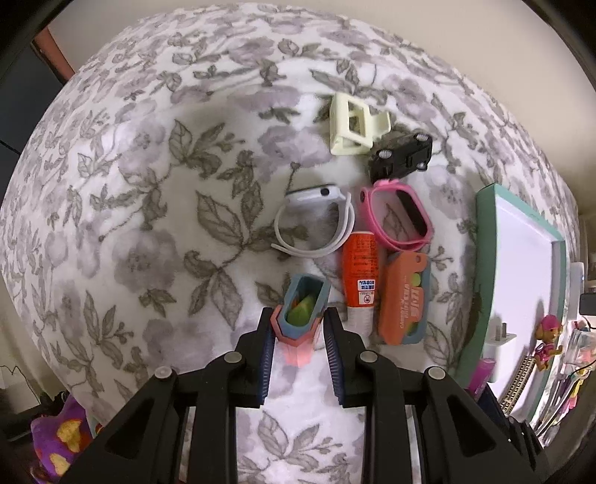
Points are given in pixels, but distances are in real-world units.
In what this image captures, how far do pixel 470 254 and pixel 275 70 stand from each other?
274 mm

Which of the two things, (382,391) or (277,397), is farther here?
(277,397)

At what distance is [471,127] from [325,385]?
33.0 centimetres

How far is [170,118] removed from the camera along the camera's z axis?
170 mm

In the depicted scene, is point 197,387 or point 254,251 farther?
point 254,251

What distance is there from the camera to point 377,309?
0.156m

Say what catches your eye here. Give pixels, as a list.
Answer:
- coral-and-blue case (303, 317)

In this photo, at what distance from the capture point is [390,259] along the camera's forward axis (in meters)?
0.160

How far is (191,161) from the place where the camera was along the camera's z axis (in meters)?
0.170

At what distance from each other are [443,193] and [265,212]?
0.539ft

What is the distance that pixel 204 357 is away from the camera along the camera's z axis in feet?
0.499

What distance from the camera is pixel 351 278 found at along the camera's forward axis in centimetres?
14.8

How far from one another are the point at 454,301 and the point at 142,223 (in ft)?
0.920

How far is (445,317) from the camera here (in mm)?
165

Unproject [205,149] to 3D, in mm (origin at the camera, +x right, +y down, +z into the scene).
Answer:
(-79, -92, 172)

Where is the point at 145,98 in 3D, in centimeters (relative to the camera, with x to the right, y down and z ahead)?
(-18.0, -18.8, 17.9)

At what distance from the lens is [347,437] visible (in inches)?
5.84
